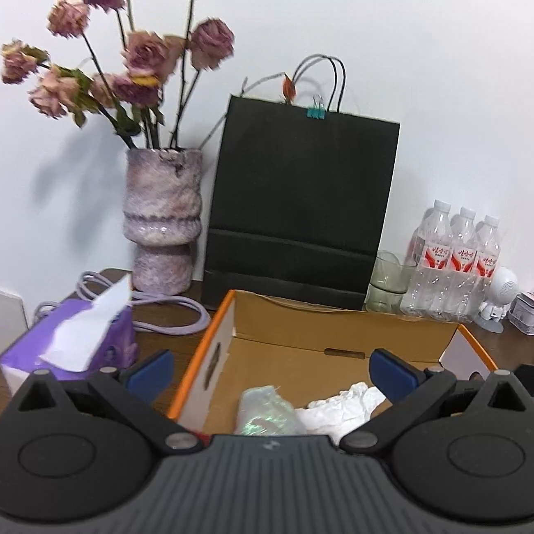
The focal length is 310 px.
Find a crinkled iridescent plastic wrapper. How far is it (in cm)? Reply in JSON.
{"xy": [266, 415], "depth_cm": 22.3}
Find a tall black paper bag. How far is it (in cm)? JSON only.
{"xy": [299, 206], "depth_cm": 42.8}
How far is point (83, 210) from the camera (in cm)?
55.3
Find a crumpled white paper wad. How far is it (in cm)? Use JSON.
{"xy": [340, 407], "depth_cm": 27.6}
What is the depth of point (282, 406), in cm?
24.0
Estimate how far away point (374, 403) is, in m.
0.283
